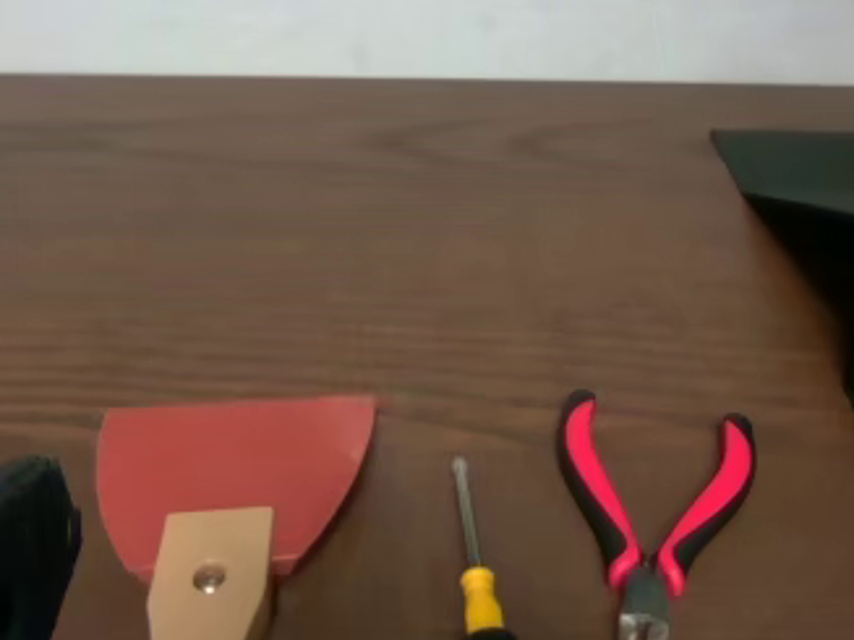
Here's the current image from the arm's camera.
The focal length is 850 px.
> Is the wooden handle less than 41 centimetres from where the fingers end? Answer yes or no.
Yes
